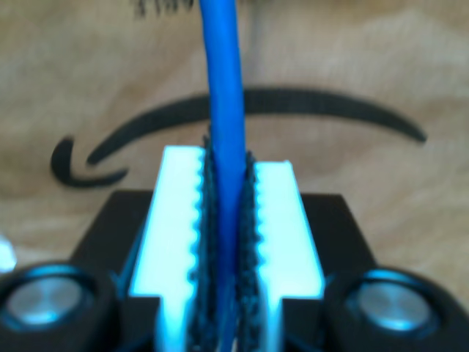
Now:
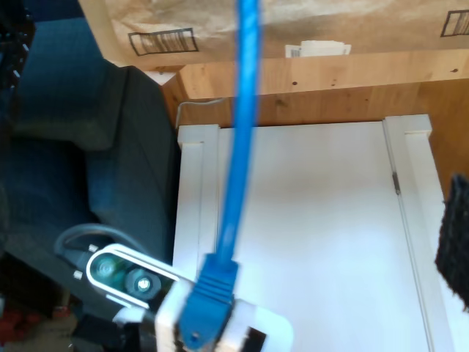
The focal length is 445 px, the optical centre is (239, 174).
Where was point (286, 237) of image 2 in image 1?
out of view
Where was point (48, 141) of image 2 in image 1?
out of view
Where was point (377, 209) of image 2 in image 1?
out of view
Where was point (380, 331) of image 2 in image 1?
out of view
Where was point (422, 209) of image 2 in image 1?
out of view
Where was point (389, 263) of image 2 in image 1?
out of view
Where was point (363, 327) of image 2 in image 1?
out of view
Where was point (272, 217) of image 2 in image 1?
out of view
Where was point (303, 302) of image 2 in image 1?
out of view
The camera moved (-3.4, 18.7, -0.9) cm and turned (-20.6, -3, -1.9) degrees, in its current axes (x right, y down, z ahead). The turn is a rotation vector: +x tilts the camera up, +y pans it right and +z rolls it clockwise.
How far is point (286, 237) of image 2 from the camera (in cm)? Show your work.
Same point in image 1: out of view, so can't triangulate
Depth by eye ≈ 184.2 cm
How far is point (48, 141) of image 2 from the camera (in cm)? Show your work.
Same point in image 1: out of view, so can't triangulate
Depth by eye ≈ 112.3 cm
